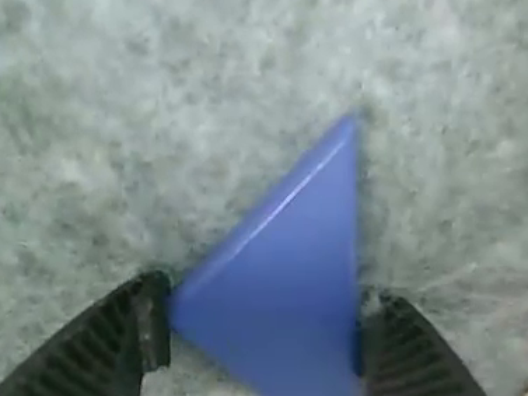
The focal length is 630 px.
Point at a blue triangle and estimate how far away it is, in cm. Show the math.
Pixel: (268, 305)
Edges: (178, 288), (356, 288)
Span in the image = 356 − 178 = 178 px
Real span ≈ 3.6 cm
Distance = focal length × real span / span in the image = 630 × 3.6 / 178 = 12.7 cm
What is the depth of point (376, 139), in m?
0.126
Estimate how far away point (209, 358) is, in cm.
13.6
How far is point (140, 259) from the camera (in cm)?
13.0
